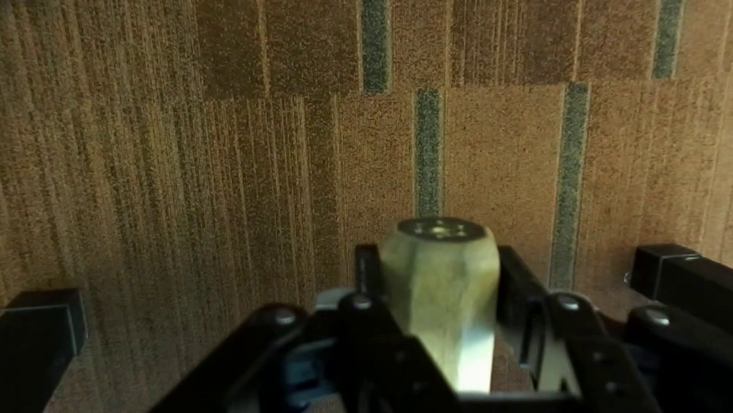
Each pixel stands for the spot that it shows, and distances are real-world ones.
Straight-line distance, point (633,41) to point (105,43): 95.7 centimeters.
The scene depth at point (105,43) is 79.8 centimeters.
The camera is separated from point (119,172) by 85.2 centimeters.
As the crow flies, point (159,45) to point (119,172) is 22.2 centimeters.
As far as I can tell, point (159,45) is 81.7 centimeters from the camera.
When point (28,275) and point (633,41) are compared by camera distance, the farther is point (633,41).
